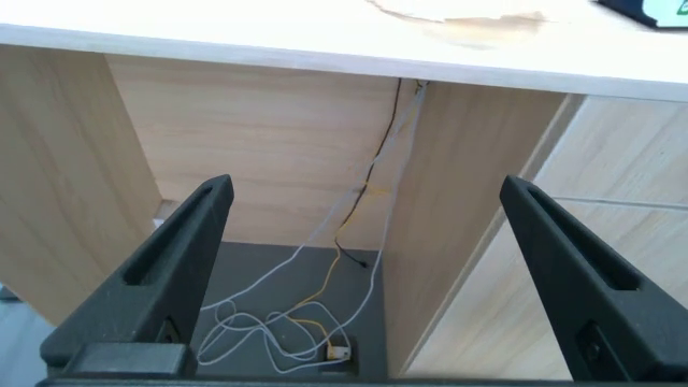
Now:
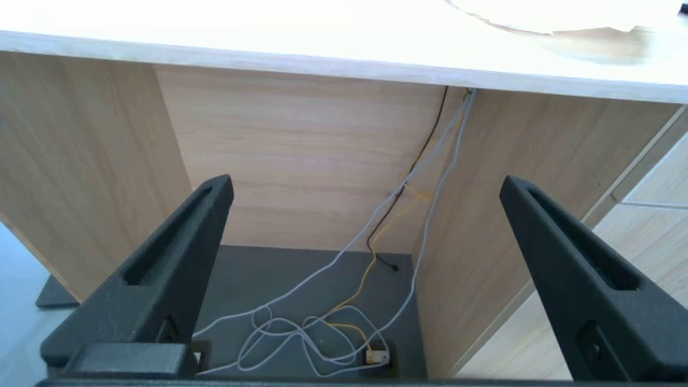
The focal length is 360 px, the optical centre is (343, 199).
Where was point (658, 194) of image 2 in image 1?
[557, 185]
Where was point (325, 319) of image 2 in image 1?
[288, 315]
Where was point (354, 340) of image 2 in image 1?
[316, 336]
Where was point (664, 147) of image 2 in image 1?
[555, 137]
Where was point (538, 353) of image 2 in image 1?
[483, 350]
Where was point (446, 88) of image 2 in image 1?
[400, 82]
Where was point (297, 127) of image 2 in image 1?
[254, 121]
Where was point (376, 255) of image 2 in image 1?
[342, 251]
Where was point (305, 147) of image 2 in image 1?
[265, 141]
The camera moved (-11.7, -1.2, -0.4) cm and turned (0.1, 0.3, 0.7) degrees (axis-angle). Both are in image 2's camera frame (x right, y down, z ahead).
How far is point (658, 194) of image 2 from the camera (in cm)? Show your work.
Same point in image 1: (557, 185)
Lens distortion: small
Corrected for the turn = (557, 185) rotated by (-0.1, -0.3, -0.7) degrees = (554, 183)
Shift in x = 554 − 658 = -104 px
Pixels from centre = 554 − 343 = 211 px
Depth = (focal length × move right − pixels from centre × move ahead) / shift = (360 × (-11.7) − 211 × (-0.4)) / (-104) = (-4212 − (-84.4)) / (-104) = -4127.6 / (-104) = 39.7 cm
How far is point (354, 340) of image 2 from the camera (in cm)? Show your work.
Same point in image 1: (316, 336)
Lens distortion: small
Corrected for the turn = (316, 336) rotated by (-0.1, -0.3, -0.7) degrees = (316, 337)
Shift in x = 316 − 354 = -38 px
Pixels from centre = 316 − 343 = -27 px
Depth = (focal length × move right − pixels from centre × move ahead) / shift = (360 × (-11.7) − (-27) × (-0.4)) / (-38) = (-4212 − 10.8) / (-38) = -4222.8 / (-38) = 111.1 cm
